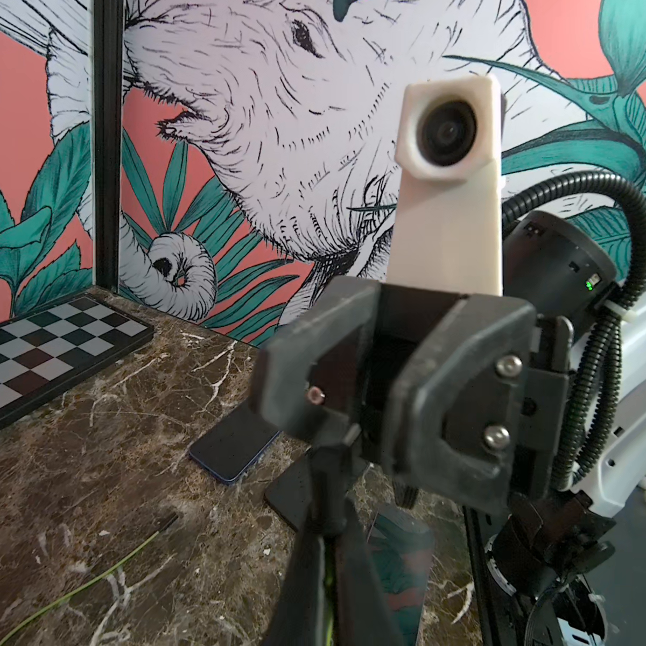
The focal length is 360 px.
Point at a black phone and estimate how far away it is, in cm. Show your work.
Position in the image: (229, 449)
Endpoints: (216, 425), (253, 463)
Size in the image = sqrt((253 - 216)^2 + (463 - 425)^2) = 53 px
True size ≈ 7.2 cm
Distance from the camera = focal length * true size / size in the image = 360 * 7.2 / 53 = 48.9 cm
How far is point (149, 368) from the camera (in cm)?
55.7
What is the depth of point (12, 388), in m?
0.42
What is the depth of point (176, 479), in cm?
41.6
